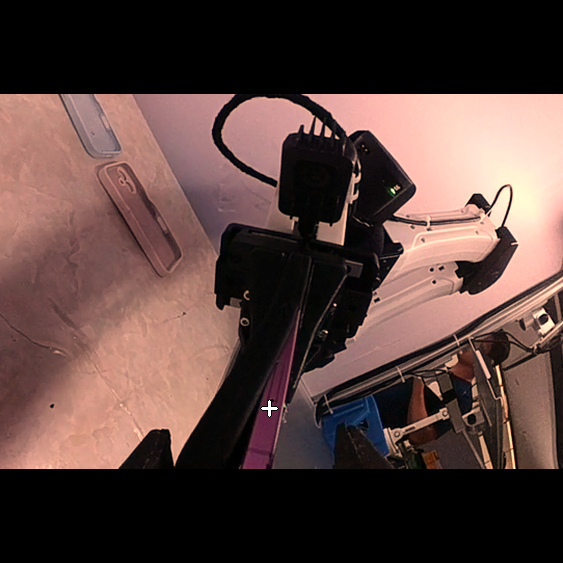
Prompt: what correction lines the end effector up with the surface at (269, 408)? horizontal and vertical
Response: Right by 4mm; up by 7mm

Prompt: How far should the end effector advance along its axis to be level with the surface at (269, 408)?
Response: 8mm

